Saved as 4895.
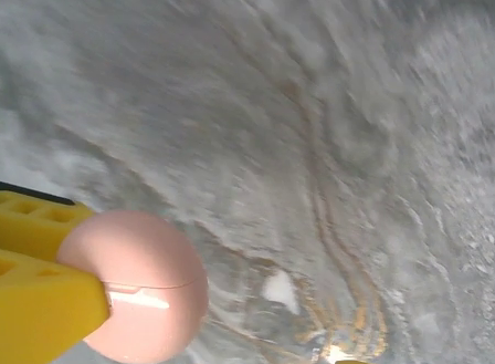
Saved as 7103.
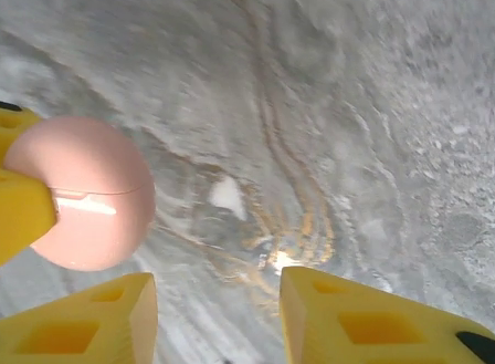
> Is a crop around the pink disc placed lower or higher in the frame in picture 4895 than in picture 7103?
lower
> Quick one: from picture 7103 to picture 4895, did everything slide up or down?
down
